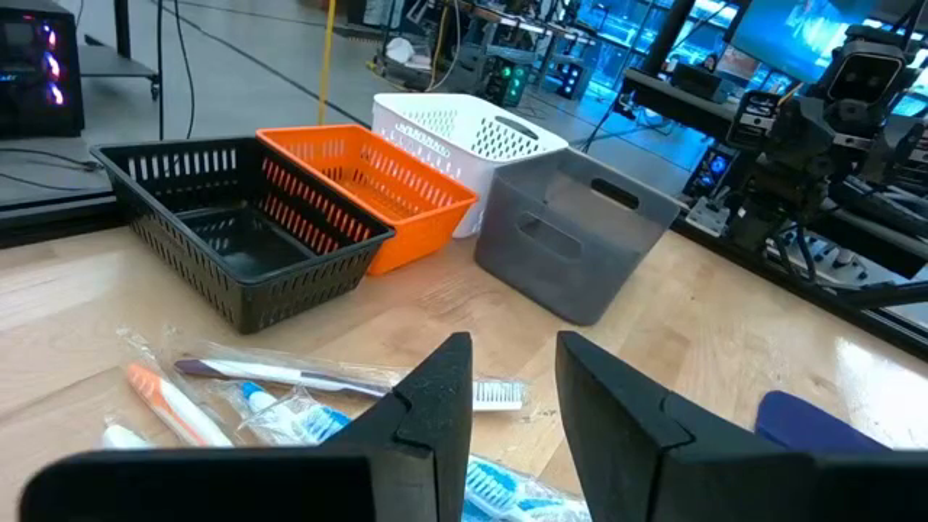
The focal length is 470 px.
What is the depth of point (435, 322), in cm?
33.2
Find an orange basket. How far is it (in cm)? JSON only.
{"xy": [411, 196], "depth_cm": 42.6}
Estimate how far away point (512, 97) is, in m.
4.722
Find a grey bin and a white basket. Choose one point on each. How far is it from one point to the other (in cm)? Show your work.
Grey bin: pixel (585, 203), depth ≈ 52.5 cm
White basket: pixel (485, 131), depth ≈ 57.7 cm
Offset across the image ≈ 14.6 cm
Depth offset = 57.7 − 52.5 = 5.2 cm
Straight-line distance = √(offset across the image² + depth offset²) = √(14.6² + 5.2²) = 15.5 cm
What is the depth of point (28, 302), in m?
0.240
